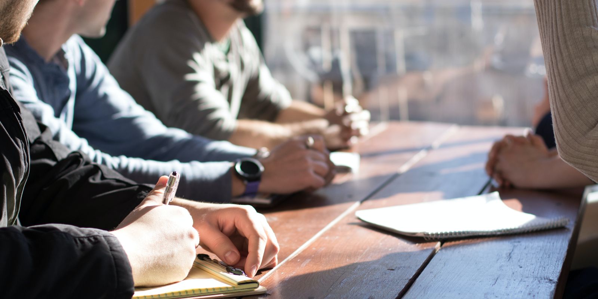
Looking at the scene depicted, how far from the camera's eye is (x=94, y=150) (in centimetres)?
128

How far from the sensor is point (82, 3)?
138 cm

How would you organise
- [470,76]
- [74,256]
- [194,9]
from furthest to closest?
[470,76], [194,9], [74,256]

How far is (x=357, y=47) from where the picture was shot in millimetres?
4473

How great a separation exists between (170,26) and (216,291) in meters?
1.43

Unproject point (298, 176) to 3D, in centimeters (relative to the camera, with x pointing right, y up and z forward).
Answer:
(0, -6, 127)

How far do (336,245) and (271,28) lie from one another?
3.91 metres

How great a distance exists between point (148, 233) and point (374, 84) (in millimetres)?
3858

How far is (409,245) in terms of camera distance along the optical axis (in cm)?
94

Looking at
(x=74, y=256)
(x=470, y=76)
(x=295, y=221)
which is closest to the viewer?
(x=74, y=256)

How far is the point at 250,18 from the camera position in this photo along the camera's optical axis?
469 centimetres

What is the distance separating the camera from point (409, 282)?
30.7 inches

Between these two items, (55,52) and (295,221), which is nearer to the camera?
(295,221)

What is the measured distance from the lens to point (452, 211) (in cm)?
111

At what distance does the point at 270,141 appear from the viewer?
1936mm

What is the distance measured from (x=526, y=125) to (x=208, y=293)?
382cm

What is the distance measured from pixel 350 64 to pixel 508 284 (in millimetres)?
3835

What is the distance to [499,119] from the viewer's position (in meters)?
4.20

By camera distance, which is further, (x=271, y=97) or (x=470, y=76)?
(x=470, y=76)

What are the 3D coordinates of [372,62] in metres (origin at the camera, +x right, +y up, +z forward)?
(0.55, 0.65, 4.45)

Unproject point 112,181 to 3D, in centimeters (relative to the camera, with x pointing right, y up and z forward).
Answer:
(-33, -6, 103)

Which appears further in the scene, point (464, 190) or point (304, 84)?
point (304, 84)

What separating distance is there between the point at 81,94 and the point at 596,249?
127 centimetres
